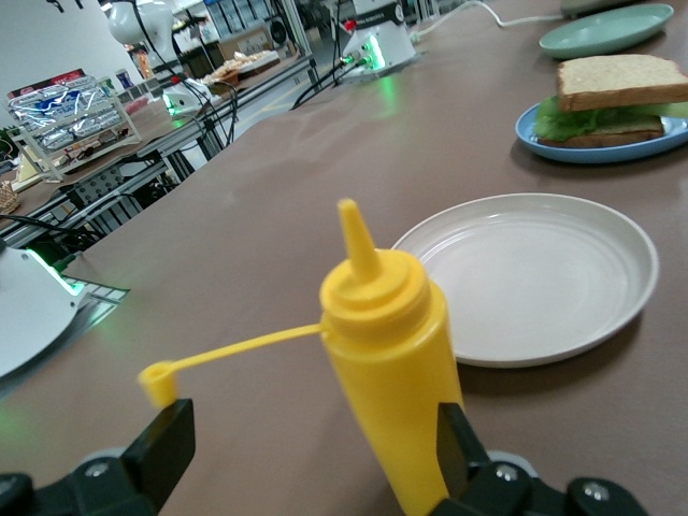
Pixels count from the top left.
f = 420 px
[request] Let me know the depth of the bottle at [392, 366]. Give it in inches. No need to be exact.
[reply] roughly 5 inches
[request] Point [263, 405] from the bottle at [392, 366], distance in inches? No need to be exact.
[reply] roughly 8 inches
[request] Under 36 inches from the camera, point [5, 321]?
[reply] yes
